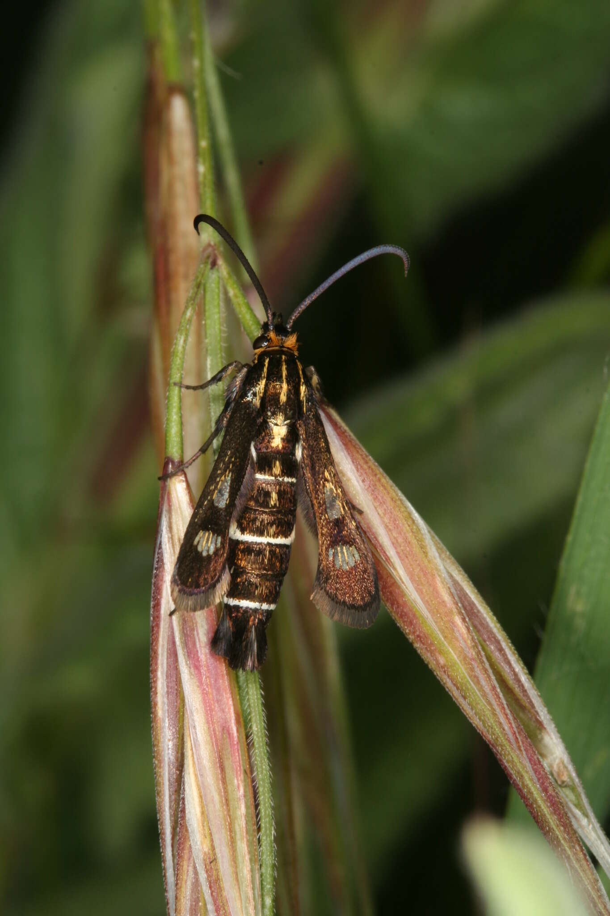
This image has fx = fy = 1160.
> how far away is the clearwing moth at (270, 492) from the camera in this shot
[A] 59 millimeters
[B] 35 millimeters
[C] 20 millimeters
B
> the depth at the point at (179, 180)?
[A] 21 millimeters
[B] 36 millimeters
B
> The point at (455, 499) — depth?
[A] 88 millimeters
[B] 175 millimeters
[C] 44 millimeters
C
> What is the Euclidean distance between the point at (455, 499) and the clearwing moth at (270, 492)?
11 millimeters
